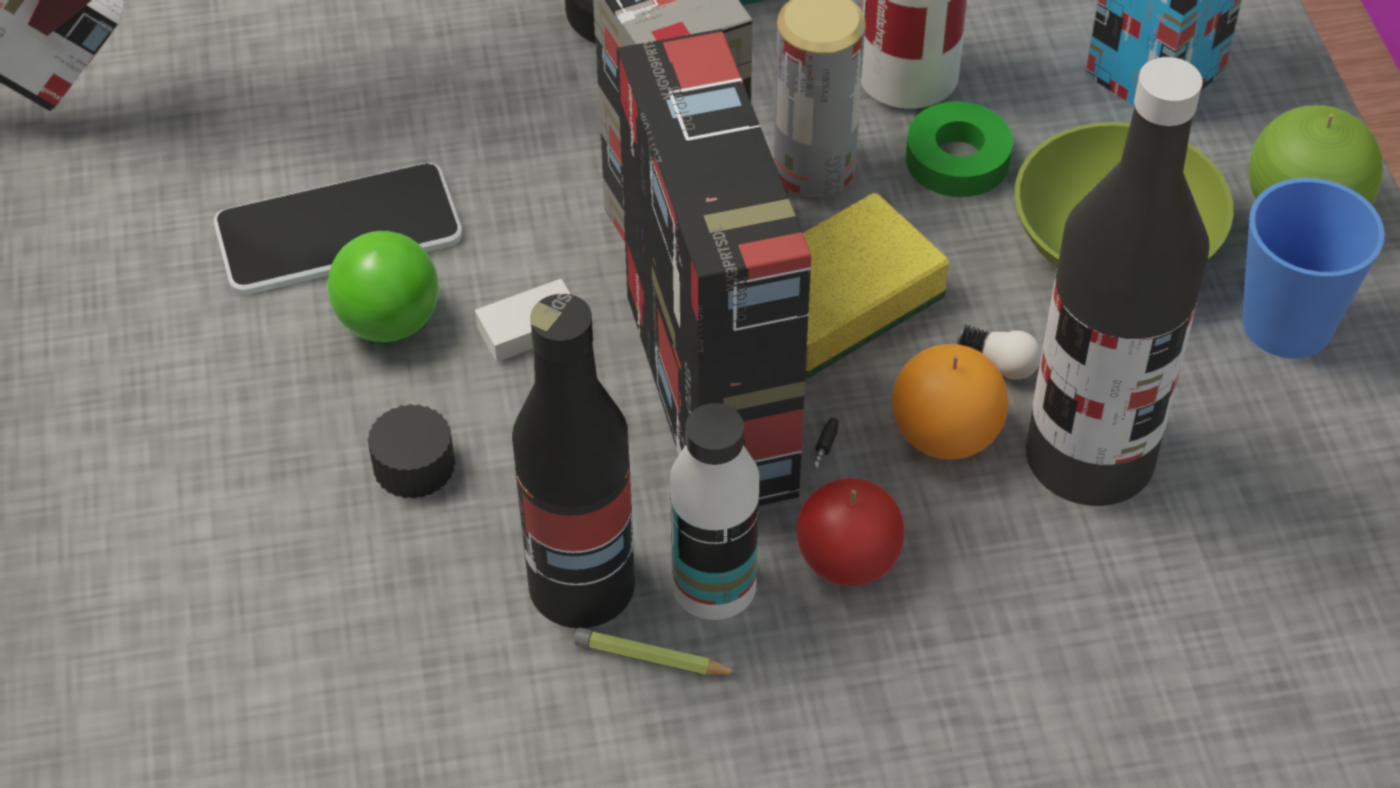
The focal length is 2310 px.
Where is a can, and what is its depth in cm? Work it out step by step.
Position in the image: (818, 95)
Edge pixels: (775, 97), (859, 99)
Size in pixels = sqrt((859 - 775)^2 + (99 - 97)^2) = 84 px
True size ≈ 5.2 cm
Depth = focal length * true size / size in pixels = 2310 * 5.2 / 84 = 143.0 cm
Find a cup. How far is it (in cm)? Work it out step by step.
Position in the image: (1312, 242)
Edge pixels: (1252, 341), (1340, 185)
Size in pixels = sqrt((1340 - 1252)^2 + (341 - 185)^2) = 179 px
True size ≈ 10.6 cm
Depth = focal length * true size / size in pixels = 2310 * 10.6 / 179 = 136.8 cm
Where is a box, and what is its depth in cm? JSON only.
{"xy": [713, 250], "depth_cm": 117.3}
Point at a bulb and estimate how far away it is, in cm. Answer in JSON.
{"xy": [1004, 350], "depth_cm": 137.1}
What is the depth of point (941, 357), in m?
1.322
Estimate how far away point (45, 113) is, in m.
1.533
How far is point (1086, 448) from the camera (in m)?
1.291
